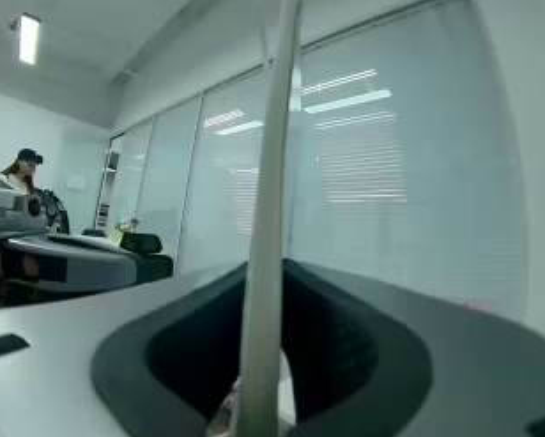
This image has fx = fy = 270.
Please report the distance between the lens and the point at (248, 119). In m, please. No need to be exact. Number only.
1.76

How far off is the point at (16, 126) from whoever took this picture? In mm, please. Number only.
3051

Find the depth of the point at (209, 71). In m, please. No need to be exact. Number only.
2.13

